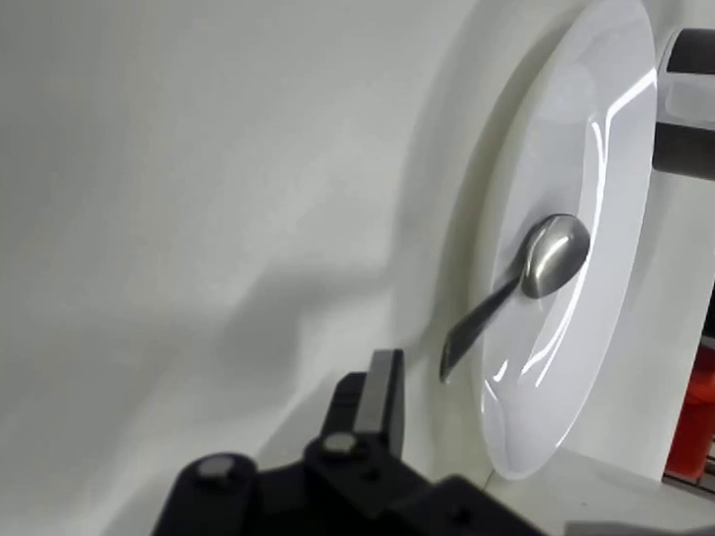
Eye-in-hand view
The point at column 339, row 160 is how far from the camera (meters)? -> 0.147 m
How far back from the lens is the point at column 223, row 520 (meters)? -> 0.096 m
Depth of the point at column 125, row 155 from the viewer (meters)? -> 0.105 m
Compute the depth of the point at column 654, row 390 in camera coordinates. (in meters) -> 0.670 m
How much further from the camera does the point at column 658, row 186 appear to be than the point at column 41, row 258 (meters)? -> 0.346 m
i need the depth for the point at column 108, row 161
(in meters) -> 0.103 m
